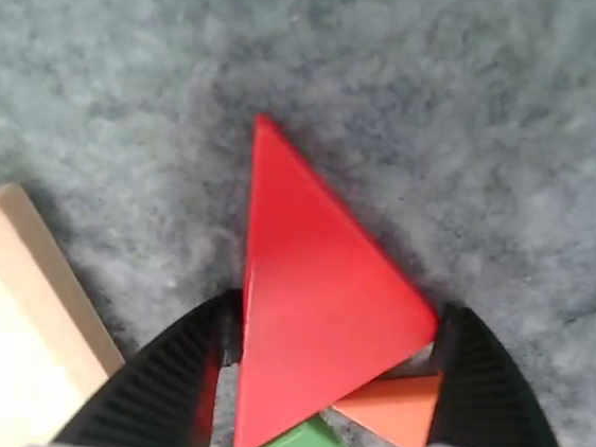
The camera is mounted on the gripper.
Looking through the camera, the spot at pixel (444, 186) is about ten centimetres away.
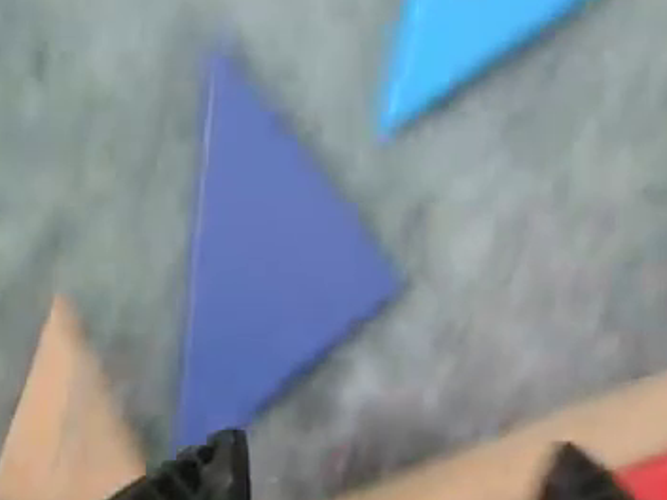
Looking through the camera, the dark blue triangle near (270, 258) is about fourteen centimetres away.
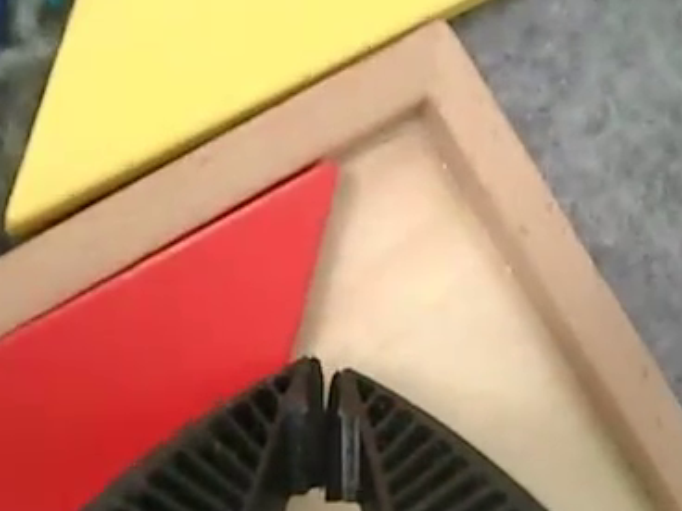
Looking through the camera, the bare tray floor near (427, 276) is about fourteen centimetres away.
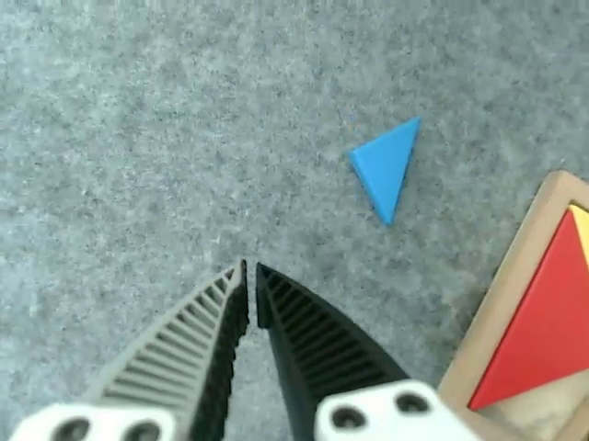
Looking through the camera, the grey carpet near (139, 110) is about eighteen centimetres away.
